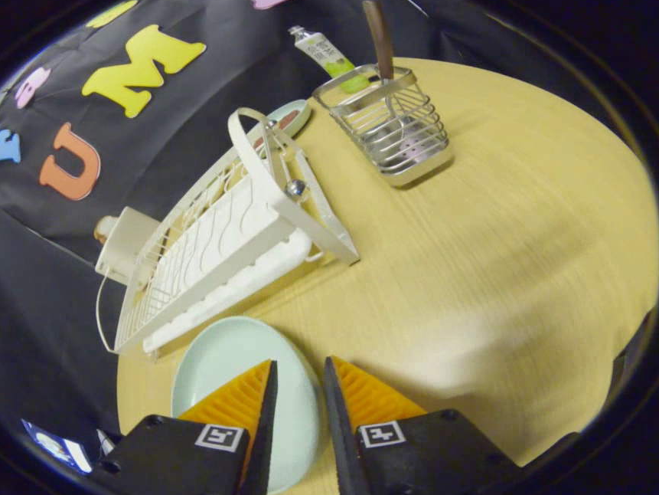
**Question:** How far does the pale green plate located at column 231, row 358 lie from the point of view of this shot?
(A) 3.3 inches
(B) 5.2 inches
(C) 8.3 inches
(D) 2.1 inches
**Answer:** (C) 8.3 inches

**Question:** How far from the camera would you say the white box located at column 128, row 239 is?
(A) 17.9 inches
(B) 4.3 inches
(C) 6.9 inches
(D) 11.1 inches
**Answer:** (A) 17.9 inches

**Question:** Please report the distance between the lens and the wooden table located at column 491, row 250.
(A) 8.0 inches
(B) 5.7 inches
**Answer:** (B) 5.7 inches

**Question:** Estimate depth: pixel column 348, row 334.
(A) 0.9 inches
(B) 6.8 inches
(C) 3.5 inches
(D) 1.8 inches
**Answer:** (B) 6.8 inches

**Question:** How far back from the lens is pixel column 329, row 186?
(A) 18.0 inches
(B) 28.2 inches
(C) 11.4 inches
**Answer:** (C) 11.4 inches

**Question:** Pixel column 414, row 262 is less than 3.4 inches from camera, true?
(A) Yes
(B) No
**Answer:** (B) No

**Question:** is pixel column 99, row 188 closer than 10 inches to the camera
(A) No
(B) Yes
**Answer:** (A) No

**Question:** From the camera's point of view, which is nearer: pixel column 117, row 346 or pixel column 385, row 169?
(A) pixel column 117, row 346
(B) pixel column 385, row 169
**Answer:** (B) pixel column 385, row 169

